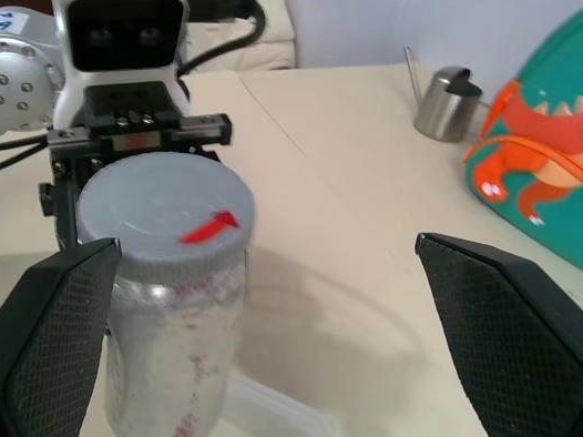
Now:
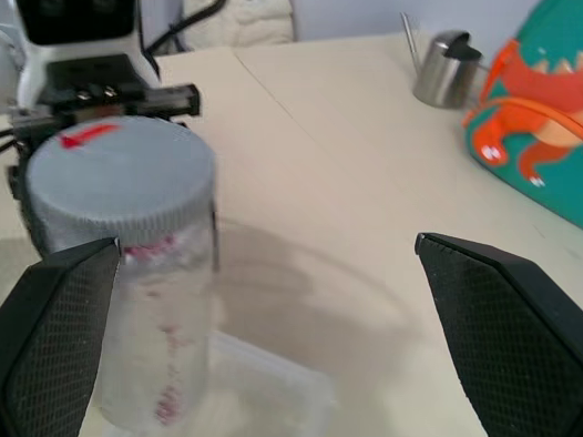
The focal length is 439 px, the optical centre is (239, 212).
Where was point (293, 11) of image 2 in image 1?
[295, 37]
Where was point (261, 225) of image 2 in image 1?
[266, 252]
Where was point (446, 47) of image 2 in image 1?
[447, 82]
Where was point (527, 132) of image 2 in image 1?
[526, 171]
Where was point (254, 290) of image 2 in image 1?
[259, 318]
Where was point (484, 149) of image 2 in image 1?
[485, 185]
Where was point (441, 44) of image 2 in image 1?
[443, 80]
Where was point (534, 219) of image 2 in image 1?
[533, 256]
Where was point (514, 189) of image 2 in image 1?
[513, 226]
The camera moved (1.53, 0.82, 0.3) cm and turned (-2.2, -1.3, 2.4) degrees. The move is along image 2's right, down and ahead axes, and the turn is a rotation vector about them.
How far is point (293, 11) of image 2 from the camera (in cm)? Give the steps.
Match in image 1: (295, 37)
Lens distortion: small
With the camera's turn undone = (295, 37) rotated by (2.2, 1.3, -2.4) degrees = (298, 14)
Shift in x = 298 - 293 = 5 px, too small to triangulate
Estimated depth ≈ 118.2 cm
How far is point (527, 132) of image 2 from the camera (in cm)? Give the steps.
Match in image 1: (526, 171)
Lens distortion: small
With the camera's turn undone = (526, 171) rotated by (2.2, 1.3, -2.4) degrees = (540, 141)
Shift in x = 540 - 527 = 13 px
Pixels from centre = 540 - 239 = 301 px
Depth = (focal length * move right - pixels from centre * move ahead) / shift = (439 * 1.53 - 301 * 0.3) / 13 = (671.67 - 90.3) / 13 = 581.37 / 13 = 44.7 cm
